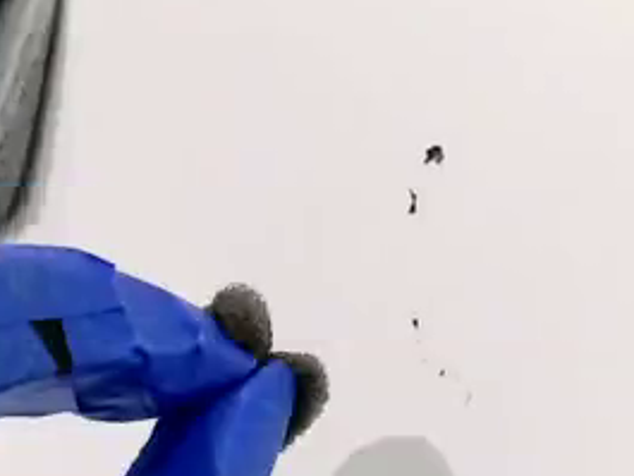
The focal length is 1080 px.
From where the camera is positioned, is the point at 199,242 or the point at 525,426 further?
the point at 199,242

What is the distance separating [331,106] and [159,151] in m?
0.048

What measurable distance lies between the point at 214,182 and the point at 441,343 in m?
0.069

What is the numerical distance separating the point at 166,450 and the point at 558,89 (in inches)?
3.22

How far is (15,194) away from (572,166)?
0.499 feet

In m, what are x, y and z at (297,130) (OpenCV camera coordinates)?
(-0.003, -0.020, 0.199)

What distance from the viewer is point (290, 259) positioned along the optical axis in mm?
190

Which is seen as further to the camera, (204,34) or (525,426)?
(204,34)

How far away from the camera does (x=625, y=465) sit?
13.6 centimetres

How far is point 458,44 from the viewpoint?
0.179m

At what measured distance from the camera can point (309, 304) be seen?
0.600 ft

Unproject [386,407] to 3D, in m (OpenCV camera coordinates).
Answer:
(0.011, 0.026, 0.165)

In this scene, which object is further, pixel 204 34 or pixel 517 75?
pixel 204 34

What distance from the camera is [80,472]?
210 millimetres

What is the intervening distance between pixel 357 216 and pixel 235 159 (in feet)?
0.122

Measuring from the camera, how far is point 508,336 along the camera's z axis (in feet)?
0.504

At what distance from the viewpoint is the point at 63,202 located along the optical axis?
24.6 cm

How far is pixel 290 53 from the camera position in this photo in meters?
0.208

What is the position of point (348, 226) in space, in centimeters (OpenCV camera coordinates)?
(0.5, -0.2, 18.3)

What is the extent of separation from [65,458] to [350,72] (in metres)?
0.094

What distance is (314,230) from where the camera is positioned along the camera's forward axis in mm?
188
